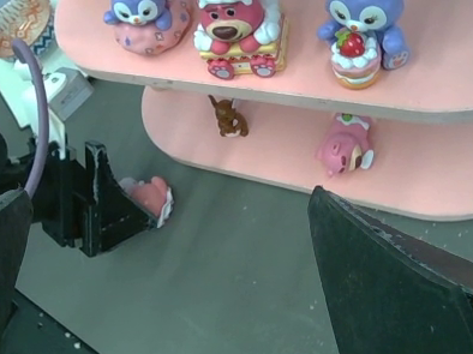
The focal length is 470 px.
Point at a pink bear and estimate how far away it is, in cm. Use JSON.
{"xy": [345, 150], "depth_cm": 38.2}
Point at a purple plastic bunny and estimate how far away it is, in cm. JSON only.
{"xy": [364, 3], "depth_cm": 22.6}
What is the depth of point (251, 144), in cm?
46.0
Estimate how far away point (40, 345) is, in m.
0.49
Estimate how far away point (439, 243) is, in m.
0.38
